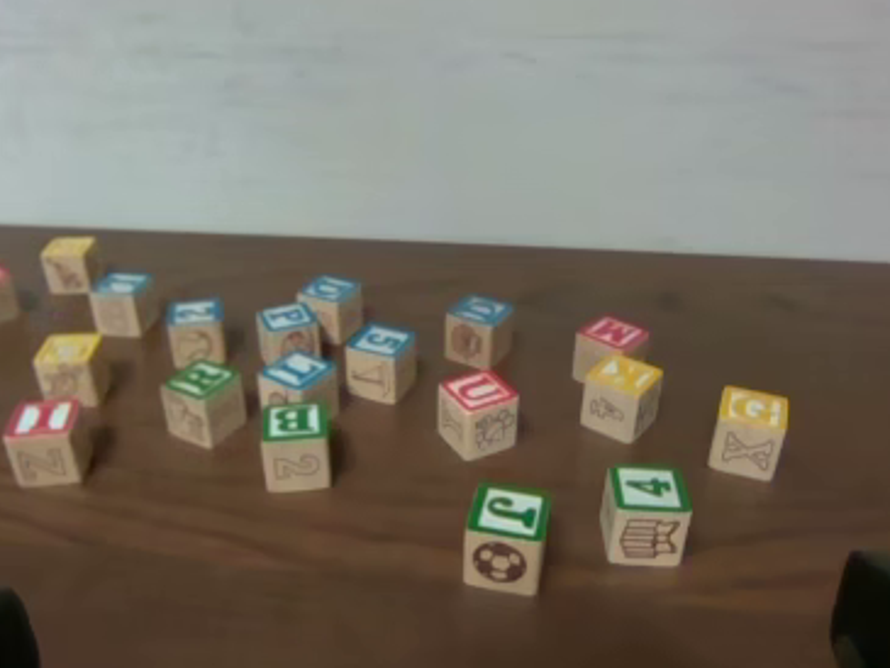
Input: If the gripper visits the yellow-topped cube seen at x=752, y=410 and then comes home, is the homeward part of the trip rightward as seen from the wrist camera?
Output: no
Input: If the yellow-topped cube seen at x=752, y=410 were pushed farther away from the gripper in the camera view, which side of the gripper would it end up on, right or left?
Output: right
